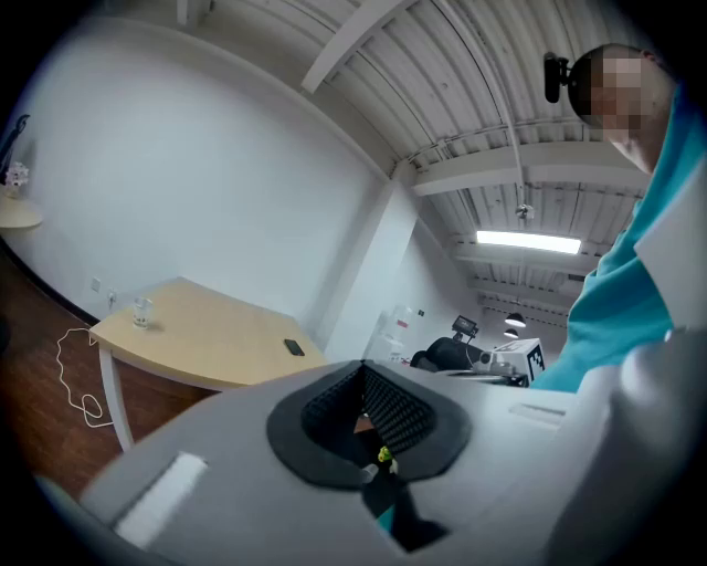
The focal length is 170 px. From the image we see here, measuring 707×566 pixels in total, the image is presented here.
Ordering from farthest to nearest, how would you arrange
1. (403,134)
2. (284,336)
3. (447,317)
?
(447,317) → (403,134) → (284,336)

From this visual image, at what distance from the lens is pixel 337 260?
1647 mm

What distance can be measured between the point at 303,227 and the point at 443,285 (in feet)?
9.005

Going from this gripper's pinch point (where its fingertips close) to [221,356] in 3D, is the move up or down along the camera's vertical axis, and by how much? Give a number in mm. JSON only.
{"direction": "down", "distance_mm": 213}

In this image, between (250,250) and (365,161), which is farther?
(365,161)

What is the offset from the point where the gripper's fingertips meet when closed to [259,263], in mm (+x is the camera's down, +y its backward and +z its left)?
(-194, -1117, 784)

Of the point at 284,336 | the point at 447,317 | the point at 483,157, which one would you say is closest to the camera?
the point at 284,336

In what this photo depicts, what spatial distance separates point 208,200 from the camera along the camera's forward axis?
0.907 metres

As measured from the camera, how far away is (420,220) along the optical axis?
2.175 m

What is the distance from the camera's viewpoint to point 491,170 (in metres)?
1.026

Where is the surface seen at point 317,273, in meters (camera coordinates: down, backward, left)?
(-0.070, -1.546, 0.358)

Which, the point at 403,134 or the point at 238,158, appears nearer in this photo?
the point at 238,158

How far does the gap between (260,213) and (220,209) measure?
0.307 m

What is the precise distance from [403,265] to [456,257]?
54.83 inches

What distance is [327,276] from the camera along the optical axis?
1.613 metres

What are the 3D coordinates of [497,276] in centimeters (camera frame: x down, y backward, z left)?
(-9.7, -321.5, -333.2)

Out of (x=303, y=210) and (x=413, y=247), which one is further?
(x=413, y=247)

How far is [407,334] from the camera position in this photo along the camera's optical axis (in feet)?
8.395

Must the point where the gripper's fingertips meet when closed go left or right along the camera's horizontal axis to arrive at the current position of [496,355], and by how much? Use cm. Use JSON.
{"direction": "right", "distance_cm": 19.3}

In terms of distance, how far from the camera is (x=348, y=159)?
1.500m

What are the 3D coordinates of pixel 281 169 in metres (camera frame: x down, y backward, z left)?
(-0.932, -1.173, 0.622)

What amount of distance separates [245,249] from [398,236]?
147.4 centimetres

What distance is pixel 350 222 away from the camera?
5.436 feet

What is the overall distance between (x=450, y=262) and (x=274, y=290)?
308.9cm

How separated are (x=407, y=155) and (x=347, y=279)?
5.319 feet

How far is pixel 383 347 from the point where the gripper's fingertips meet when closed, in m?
1.821

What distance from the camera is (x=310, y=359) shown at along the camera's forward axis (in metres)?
0.774
